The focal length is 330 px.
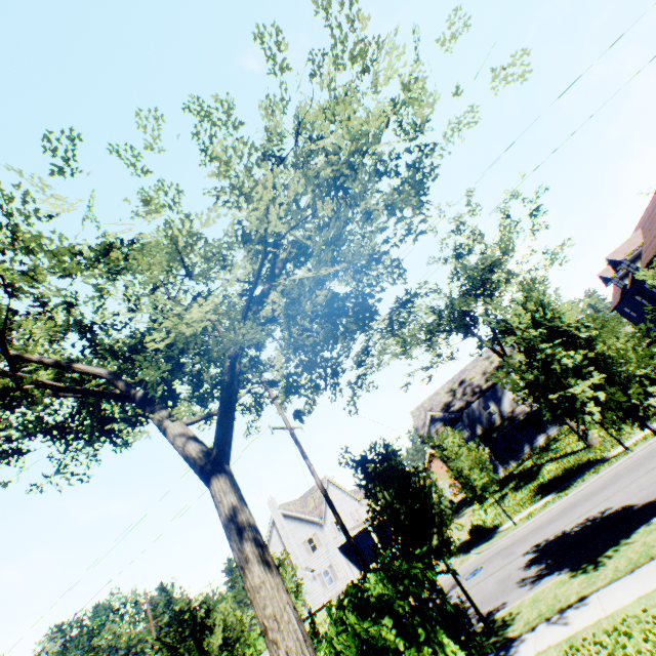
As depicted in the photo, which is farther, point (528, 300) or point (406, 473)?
point (406, 473)

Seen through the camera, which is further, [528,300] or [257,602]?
[528,300]

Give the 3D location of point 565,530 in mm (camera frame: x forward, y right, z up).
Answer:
(13062, 9450, -8062)

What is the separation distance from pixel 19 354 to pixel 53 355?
2742 millimetres

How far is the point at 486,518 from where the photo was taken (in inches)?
954

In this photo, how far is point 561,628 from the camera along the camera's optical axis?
24.7 feet

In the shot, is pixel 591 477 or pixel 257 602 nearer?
pixel 257 602

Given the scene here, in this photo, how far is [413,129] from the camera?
6516 mm

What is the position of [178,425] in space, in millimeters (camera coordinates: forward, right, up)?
(5953, -2707, -1777)

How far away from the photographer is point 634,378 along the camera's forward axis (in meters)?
9.12

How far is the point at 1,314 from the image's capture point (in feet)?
25.3

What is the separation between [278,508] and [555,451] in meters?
31.1

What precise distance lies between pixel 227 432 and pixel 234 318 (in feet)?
6.93

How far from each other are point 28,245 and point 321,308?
178 inches

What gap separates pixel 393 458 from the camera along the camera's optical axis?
11797 mm

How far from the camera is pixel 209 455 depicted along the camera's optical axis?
17.4 ft

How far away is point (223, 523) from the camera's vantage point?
4586 mm

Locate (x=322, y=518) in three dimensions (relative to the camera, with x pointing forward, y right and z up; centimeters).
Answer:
(3788, -65, -2196)

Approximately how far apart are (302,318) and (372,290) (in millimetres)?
2342

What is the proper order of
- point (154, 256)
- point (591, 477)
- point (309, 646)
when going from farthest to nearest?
point (591, 477) → point (154, 256) → point (309, 646)

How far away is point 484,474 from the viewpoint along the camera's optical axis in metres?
19.0

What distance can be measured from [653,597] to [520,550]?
930cm

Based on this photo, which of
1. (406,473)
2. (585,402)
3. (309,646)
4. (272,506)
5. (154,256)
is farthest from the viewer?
(272,506)
